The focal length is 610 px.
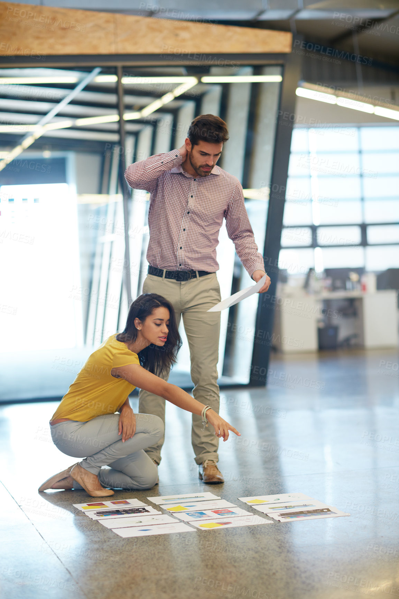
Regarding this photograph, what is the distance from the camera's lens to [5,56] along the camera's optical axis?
15.8 feet

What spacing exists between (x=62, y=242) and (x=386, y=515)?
373 cm

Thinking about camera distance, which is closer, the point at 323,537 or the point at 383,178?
the point at 323,537

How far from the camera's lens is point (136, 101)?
519 cm

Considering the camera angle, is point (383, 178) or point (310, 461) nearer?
point (310, 461)

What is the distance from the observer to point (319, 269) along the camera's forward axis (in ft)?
39.8

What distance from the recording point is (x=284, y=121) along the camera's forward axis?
527cm

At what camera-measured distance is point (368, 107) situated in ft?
40.1

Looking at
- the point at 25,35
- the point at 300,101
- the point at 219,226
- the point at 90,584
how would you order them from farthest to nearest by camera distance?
the point at 300,101 → the point at 25,35 → the point at 219,226 → the point at 90,584

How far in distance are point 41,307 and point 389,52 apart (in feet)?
30.6

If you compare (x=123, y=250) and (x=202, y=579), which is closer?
(x=202, y=579)

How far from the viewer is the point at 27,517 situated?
7.51 ft

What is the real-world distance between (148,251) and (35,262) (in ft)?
8.06

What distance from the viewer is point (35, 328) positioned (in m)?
5.16

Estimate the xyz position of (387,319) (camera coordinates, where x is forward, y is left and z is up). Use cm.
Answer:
(955, -296, -31)

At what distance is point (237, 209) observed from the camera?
2.96 meters

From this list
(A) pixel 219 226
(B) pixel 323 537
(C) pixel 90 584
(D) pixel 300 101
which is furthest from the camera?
(D) pixel 300 101

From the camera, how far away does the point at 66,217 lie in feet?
17.1

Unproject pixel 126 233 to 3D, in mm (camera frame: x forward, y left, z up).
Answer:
(5230, 634, 569)

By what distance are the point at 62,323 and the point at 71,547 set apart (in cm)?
342

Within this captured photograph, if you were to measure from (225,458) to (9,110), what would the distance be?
11.4ft

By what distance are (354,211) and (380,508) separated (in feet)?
35.8

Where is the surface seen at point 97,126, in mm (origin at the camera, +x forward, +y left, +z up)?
(5156, 867, 1470)
